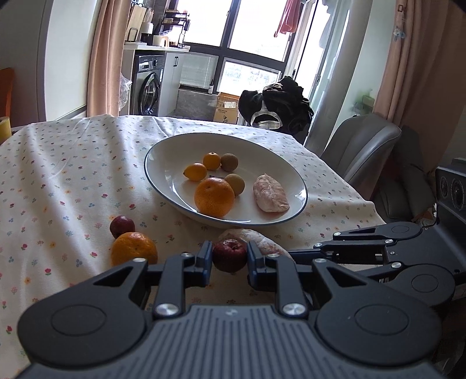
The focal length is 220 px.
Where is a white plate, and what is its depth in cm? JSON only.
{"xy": [165, 162], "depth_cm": 27.3}
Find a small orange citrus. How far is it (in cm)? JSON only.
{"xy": [211, 161], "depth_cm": 30.6}
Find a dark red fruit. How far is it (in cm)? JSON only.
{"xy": [229, 254], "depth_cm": 13.0}
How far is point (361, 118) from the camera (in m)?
1.030
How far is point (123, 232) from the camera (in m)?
0.178
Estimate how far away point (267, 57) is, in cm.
227.5
